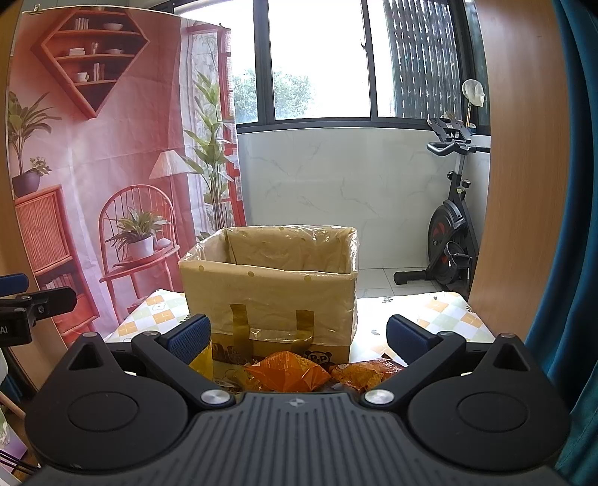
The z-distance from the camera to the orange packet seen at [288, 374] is 0.378 m.
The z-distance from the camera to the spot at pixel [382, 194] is 1.733 m.
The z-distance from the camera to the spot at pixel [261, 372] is 0.374 m.
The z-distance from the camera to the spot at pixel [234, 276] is 0.424 m.
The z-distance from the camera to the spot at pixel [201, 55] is 1.172 m.
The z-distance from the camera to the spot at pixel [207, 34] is 1.160 m.
